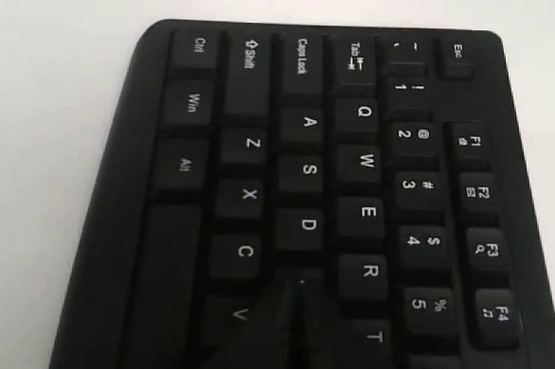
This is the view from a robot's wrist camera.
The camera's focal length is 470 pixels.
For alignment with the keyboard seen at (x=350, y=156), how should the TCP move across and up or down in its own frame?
Right 0.019m and up 0.036m.
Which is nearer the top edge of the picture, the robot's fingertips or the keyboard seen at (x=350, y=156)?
The keyboard seen at (x=350, y=156).
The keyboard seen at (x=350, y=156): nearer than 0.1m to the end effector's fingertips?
Yes.
